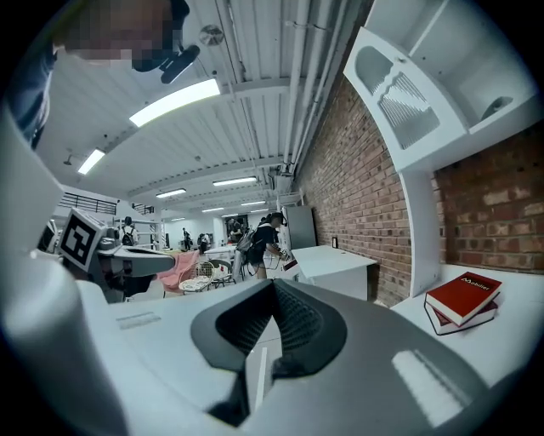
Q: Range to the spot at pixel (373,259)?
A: Close to 0.932 m.
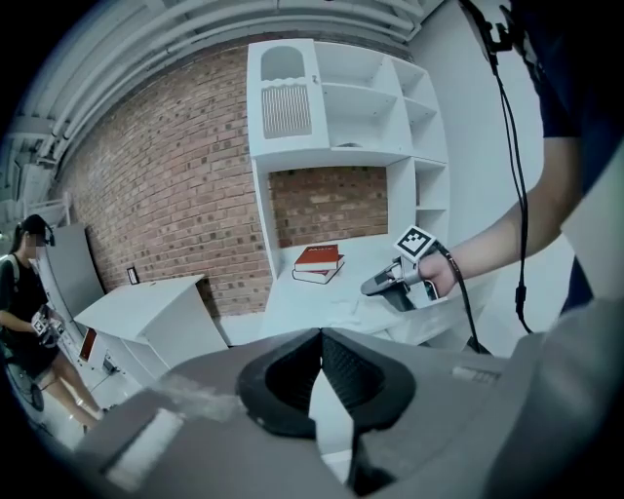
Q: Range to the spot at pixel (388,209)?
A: Close to 0.843 m.
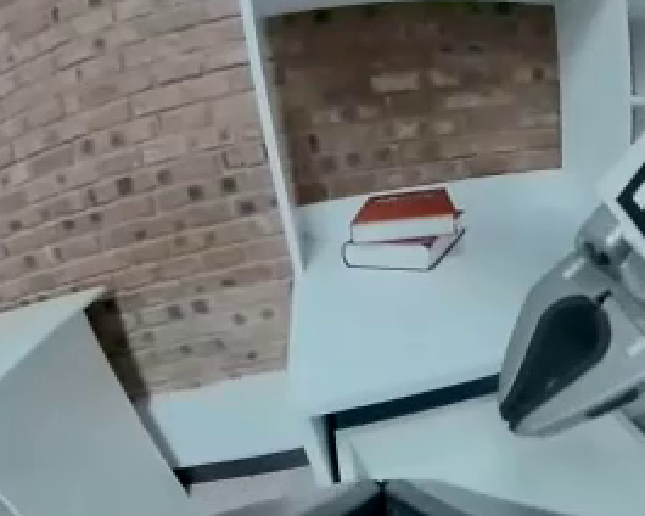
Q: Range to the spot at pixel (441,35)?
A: Close to 0.804 m.
